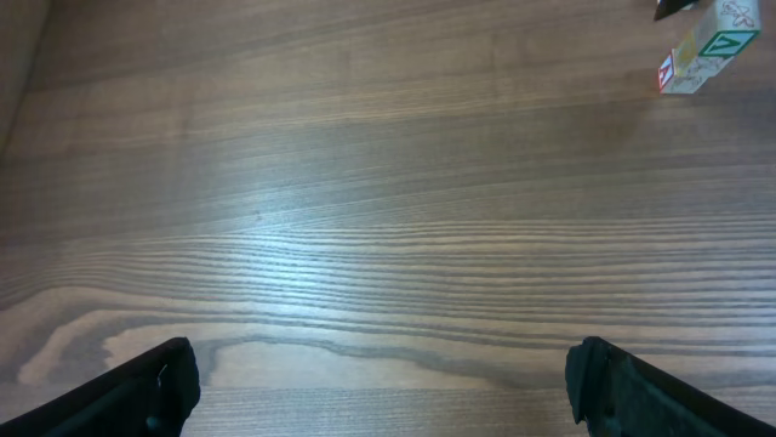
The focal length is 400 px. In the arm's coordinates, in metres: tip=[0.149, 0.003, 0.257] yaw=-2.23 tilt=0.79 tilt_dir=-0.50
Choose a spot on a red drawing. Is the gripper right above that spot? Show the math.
Red drawing: pixel (742, 20)
Where the gripper would land: (437, 354)
Error right in the image: about 0.246 m
Error up in the image: about 0.245 m
Image right, in the arm's axes = (cos(yaw), sin(yaw)) = (cos(-2.23), sin(-2.23)) = (-0.612, -0.790)
Image up, in the arm's axes = (-sin(yaw), cos(yaw)) = (0.790, -0.612)
Move = error right * image right + error up * image up = 0.246 * (-0.612, -0.790) + 0.245 * (0.790, -0.612) = (0.043, -0.344) m
New position = tip + move = (0.149, 0.003) + (0.043, -0.344) = (0.192, -0.341) m
Length of the move = sqrt(0.043^2 + (-0.344)^2) = 0.347 m
Lined up (within 0.02 m)? 0.347 >= 0.02, so no
